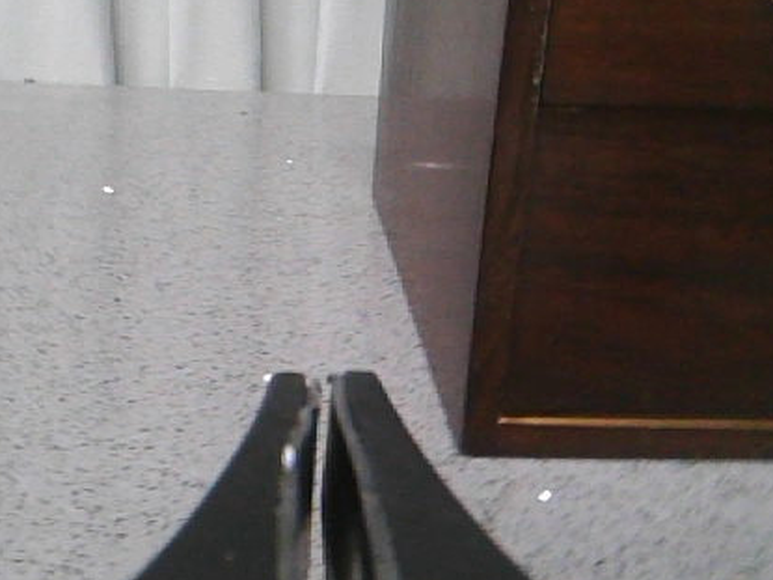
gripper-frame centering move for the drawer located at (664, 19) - 98 millimeters right; 23 millimeters up.
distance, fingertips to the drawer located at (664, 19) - 188 millimeters.
